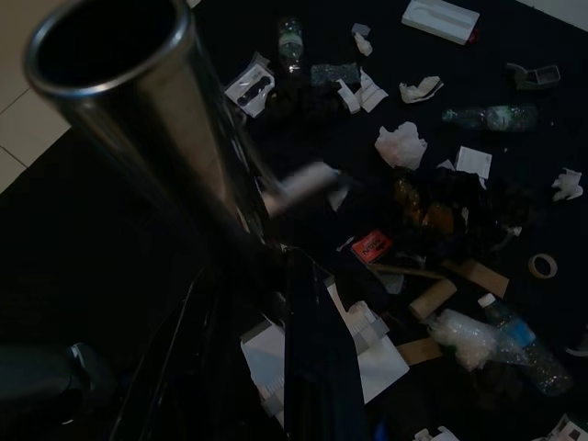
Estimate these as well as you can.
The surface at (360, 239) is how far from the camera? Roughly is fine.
25 in
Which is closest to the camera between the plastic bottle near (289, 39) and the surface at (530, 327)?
the surface at (530, 327)
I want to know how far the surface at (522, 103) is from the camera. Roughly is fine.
28 in
